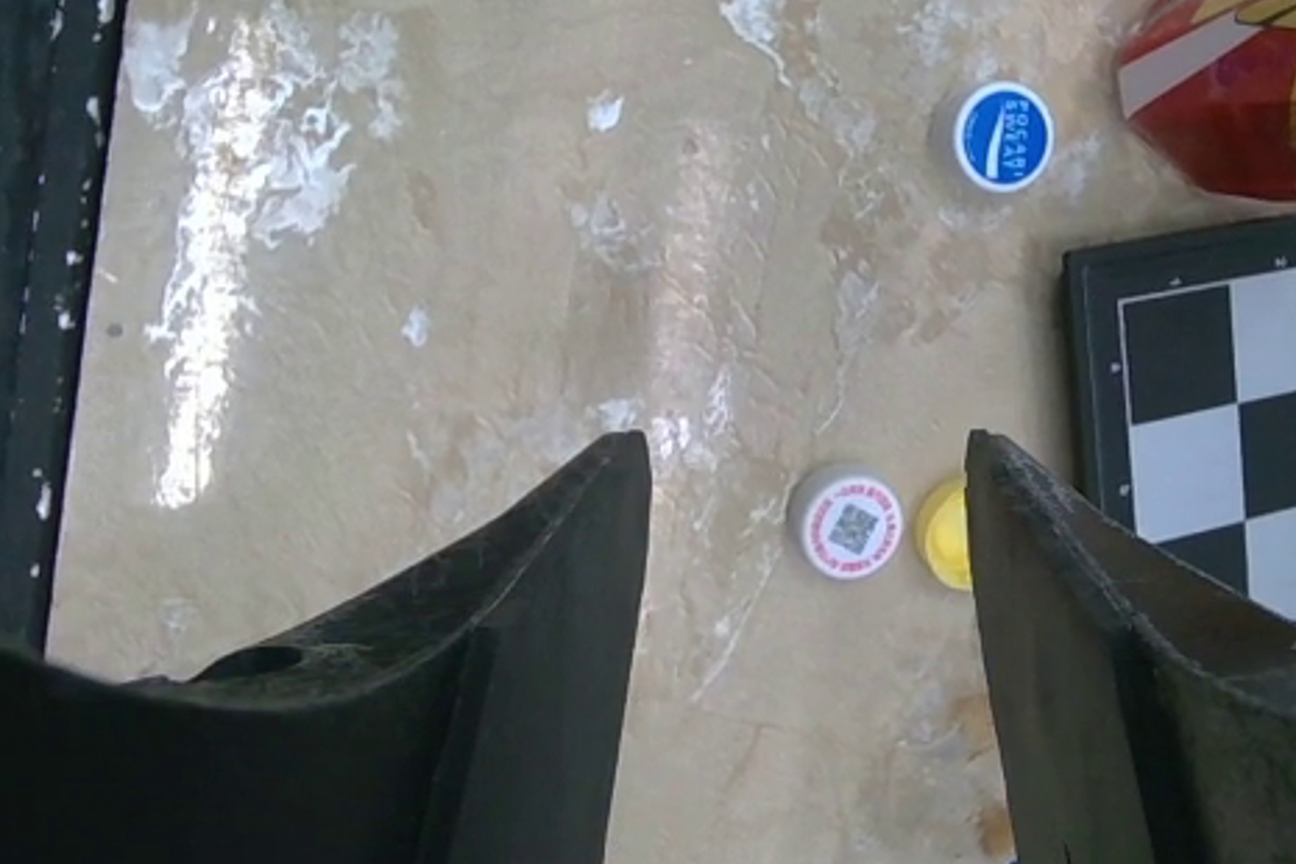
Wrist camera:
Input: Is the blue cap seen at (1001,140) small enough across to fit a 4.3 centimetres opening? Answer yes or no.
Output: yes
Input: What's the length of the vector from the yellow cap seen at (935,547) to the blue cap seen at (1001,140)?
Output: 11.4 centimetres
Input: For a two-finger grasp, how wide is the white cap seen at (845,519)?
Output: 3.1 centimetres
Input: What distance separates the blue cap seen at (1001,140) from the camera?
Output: 29.0 centimetres
